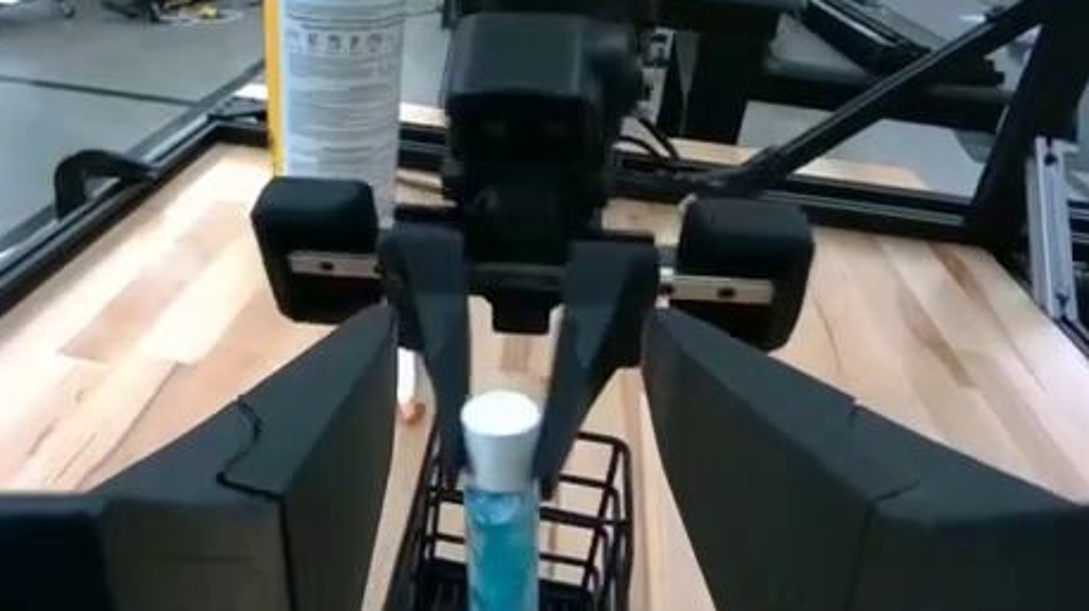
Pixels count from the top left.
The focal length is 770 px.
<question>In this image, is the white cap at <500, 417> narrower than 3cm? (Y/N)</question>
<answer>Y.</answer>
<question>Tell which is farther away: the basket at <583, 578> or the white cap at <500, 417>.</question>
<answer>The basket.</answer>
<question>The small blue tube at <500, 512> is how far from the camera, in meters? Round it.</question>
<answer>0.21m.</answer>
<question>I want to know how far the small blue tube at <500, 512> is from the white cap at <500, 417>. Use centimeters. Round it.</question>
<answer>3cm.</answer>
